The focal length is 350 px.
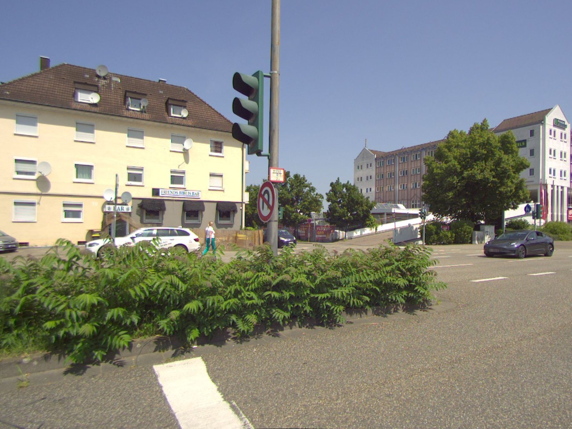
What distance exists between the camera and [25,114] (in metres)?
24.5

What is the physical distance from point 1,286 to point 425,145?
239ft

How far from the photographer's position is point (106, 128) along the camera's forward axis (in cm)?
2664

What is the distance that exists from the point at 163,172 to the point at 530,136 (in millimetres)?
53595

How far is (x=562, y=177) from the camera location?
55672 millimetres

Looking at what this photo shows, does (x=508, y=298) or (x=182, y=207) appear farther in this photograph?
(x=182, y=207)

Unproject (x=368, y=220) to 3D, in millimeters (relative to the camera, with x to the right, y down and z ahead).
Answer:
(10240, 743, 43390)

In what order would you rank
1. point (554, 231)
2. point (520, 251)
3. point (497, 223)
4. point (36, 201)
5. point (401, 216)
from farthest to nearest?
point (401, 216), point (554, 231), point (497, 223), point (36, 201), point (520, 251)

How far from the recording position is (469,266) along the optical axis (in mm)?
12754

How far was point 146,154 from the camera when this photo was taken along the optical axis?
28.0 m

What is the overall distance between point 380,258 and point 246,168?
2828 centimetres

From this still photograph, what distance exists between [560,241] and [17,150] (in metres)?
42.8

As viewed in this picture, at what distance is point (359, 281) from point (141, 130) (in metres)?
26.5

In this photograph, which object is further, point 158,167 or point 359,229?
point 359,229

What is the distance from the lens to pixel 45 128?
24.9 meters

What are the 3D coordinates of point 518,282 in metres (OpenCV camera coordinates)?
(5.82, 1.64, 8.66)

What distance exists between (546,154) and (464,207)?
1288 inches

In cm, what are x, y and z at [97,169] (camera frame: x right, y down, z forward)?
(-1395, -314, 2636)

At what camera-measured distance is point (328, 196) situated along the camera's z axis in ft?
141

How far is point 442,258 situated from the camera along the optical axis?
15986 mm

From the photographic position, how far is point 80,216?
25.8 meters

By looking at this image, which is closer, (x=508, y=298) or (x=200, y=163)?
(x=508, y=298)

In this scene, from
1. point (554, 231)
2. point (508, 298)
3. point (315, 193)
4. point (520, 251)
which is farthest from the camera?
point (315, 193)
